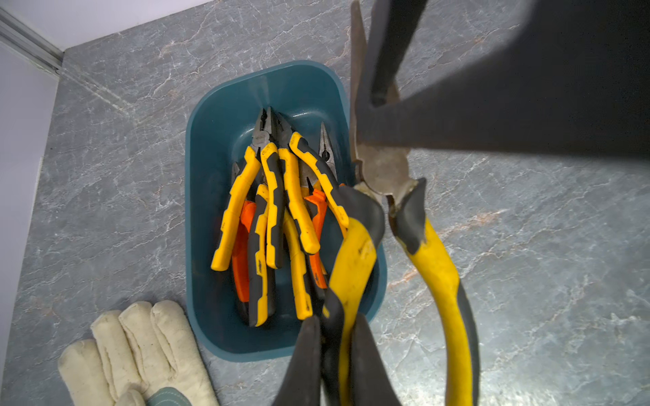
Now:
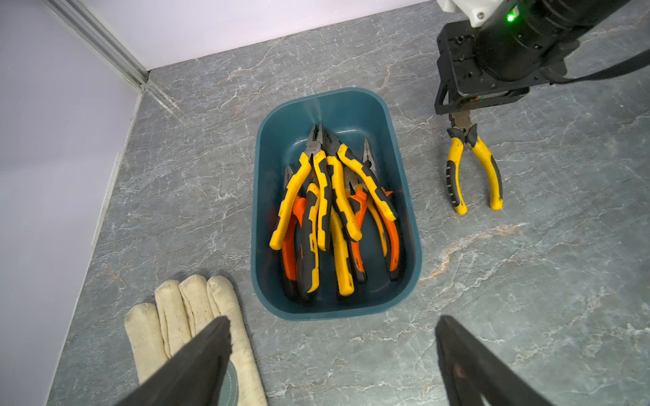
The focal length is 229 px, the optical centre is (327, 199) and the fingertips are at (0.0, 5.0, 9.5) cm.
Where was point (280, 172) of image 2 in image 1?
[227, 171]
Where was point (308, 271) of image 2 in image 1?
[254, 301]
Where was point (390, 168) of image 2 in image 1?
[351, 158]
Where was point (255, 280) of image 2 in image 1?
[193, 314]
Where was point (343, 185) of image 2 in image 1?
[297, 183]
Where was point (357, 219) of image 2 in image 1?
[315, 225]
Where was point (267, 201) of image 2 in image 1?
[210, 210]
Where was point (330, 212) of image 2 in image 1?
[283, 219]
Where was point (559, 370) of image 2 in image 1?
[540, 370]
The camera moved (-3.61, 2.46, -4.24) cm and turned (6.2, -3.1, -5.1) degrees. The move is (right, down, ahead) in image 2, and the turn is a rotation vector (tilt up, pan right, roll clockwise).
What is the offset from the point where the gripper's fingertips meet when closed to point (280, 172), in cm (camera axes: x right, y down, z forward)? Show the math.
In image 1: (227, 171)
Lens distortion: small
Corrected for the turn = (227, 171) rotated by (-6.2, 3.1, 5.1) degrees = (244, 188)
Disparity in x = 244 - 280 = -36 px
Pixels from centre = 244 - 327 = -83 px
Depth = (focal length × move right - pixels from centre × move ahead) / disparity = (229 × (-3.61) - (-83) × (-4.24)) / (-36) = (-826.69 - 351.92) / (-36) = -1178.61 / (-36) = 32.7 cm
Right of the camera ≈ -6.8 cm
Down from the camera ≈ -3.7 cm
Offset = (right, down, depth) - fingertips = (-6.8, -3.7, 32.7) - (0.0, 5.0, 9.5) = (-6.8, -8.7, 23.2) cm
Would closing now pinch that exact spot? no
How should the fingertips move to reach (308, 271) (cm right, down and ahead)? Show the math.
In image 1: (254, 301)
Lens distortion: small
Corrected for the turn = (254, 301) rotated by (-6.2, 3.1, 5.1) degrees = (254, 323)
Disparity in x = 254 - 308 = -54 px
Pixels from centre = 254 - 327 = -73 px
Depth = (focal length × move right - pixels from centre × move ahead) / disparity = (229 × (-3.61) - (-73) × (-4.24)) / (-54) = (-826.69 - 309.52) / (-54) = -1136.21 / (-54) = 21.0 cm
Right of the camera ≈ -1.8 cm
Down from the camera ≈ 6.2 cm
Offset = (right, down, depth) - fingertips = (-1.8, 6.2, 21.0) - (0.0, 5.0, 9.5) = (-1.8, 1.2, 11.5) cm
Would closing now pinch that exact spot? no
